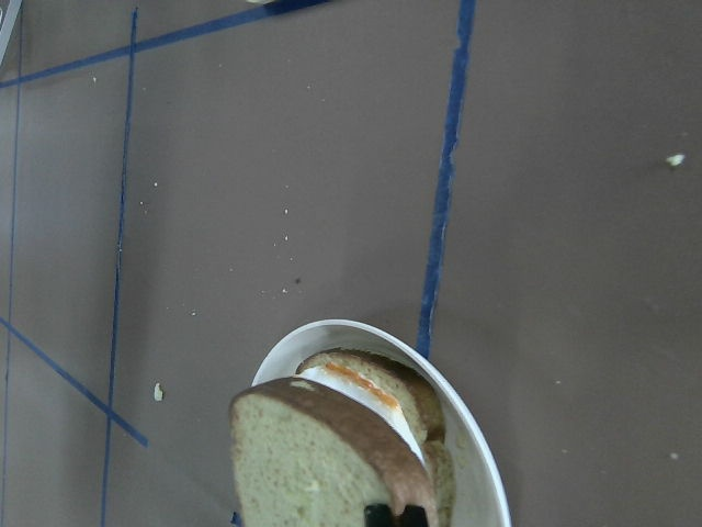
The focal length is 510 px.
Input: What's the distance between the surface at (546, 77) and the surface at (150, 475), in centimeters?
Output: 50.7 cm
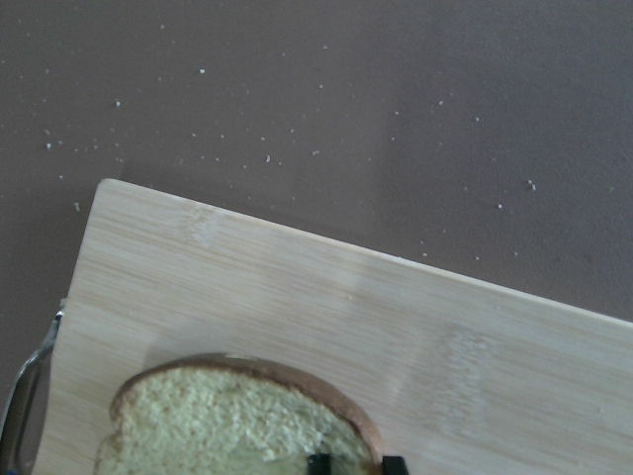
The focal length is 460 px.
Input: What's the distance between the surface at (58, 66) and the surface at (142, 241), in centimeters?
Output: 10.6 cm
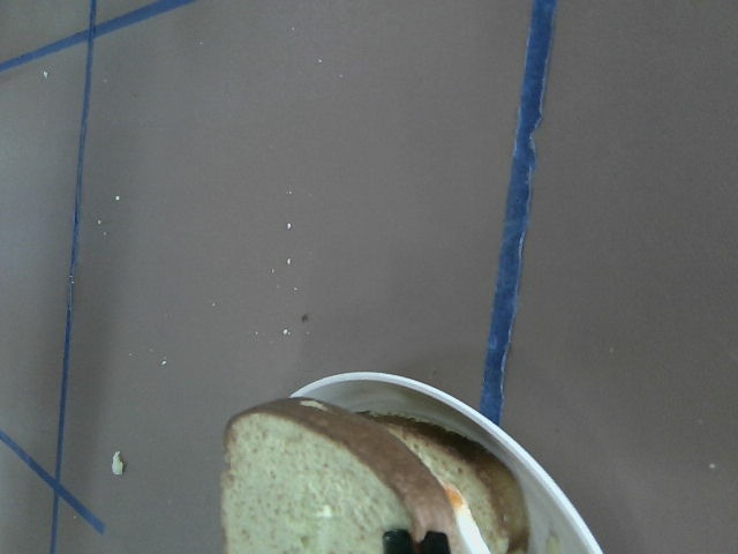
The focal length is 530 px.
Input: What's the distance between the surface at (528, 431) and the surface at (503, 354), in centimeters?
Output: 3.0 cm
